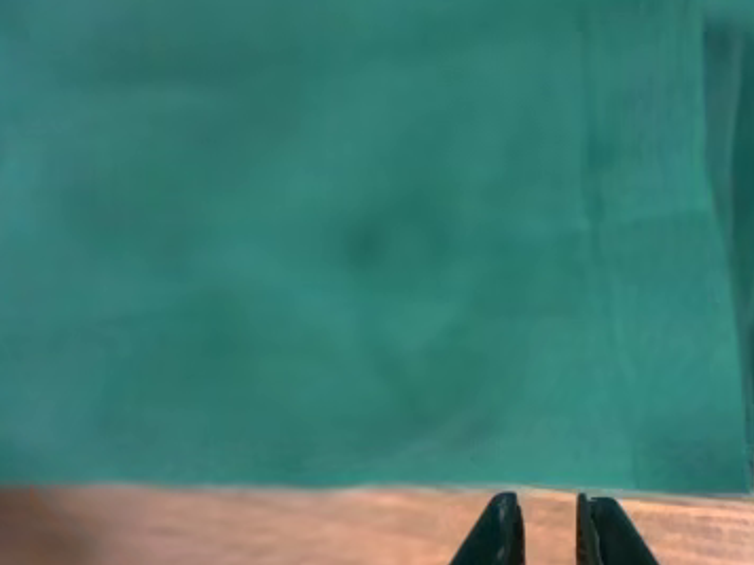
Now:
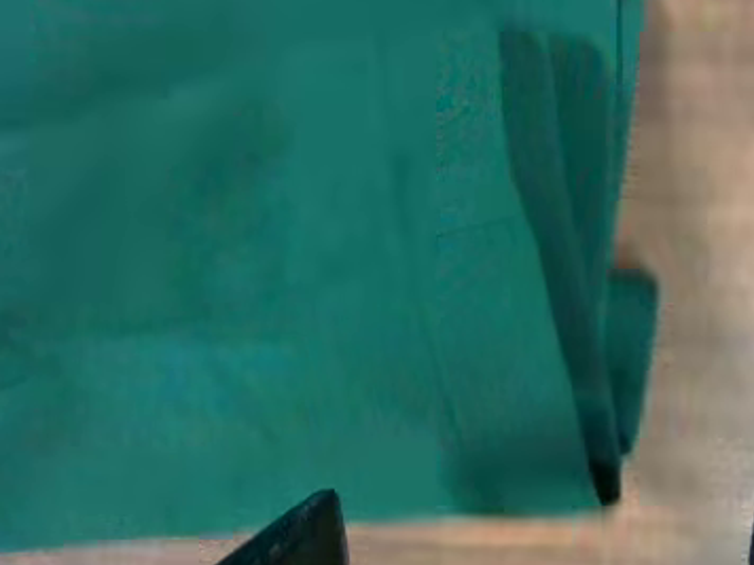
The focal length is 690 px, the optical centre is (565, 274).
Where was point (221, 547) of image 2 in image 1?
[378, 487]
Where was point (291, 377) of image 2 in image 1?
[449, 342]
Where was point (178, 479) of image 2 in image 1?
[344, 425]
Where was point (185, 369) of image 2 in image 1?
[354, 328]
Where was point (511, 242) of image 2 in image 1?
[668, 231]
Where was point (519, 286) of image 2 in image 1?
[672, 273]
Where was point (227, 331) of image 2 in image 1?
[394, 296]
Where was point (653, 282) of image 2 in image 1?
out of view
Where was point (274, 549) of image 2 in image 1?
on the gripper
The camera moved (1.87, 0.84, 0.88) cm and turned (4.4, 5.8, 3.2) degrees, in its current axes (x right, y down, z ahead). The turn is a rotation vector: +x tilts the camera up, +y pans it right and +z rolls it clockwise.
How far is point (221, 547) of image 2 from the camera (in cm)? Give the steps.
Match in image 1: (378, 487)
Lens distortion: small
Without the rotation = (378, 487) rotated by (-4.4, -5.8, -3.2) degrees = (309, 568)
Shift in x = 309 − 221 = 88 px
Pixels from centre = 309 − 565 = -256 px
Depth = (focal length × move right − pixels from centre × move ahead) / shift = (690 × 1.87 − (-256) × 0.88) / 88 = (1290.3 − (-225.28)) / 88 = 1515.58 / 88 = 17.2 cm
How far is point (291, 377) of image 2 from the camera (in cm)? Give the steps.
Match in image 1: (449, 342)
Lens distortion: small
Without the rotation = (449, 342) rotated by (-4.4, -5.8, -3.2) degrees = (380, 407)
Shift in x = 380 − 291 = 89 px
Pixels from centre = 380 − 565 = -185 px
Depth = (focal length × move right − pixels from centre × move ahead) / shift = (690 × 1.87 − (-185) × 0.88) / 89 = (1290.3 − (-162.8)) / 89 = 1453.1 / 89 = 16.3 cm
